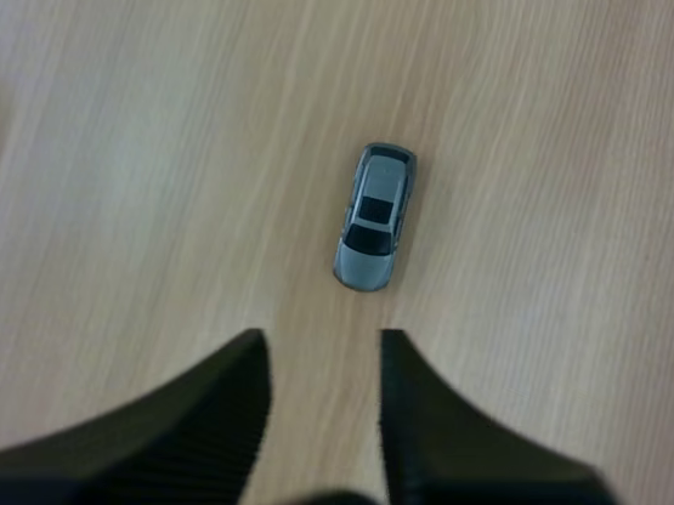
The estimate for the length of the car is 2.6 inches.
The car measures 1.0 inches across.
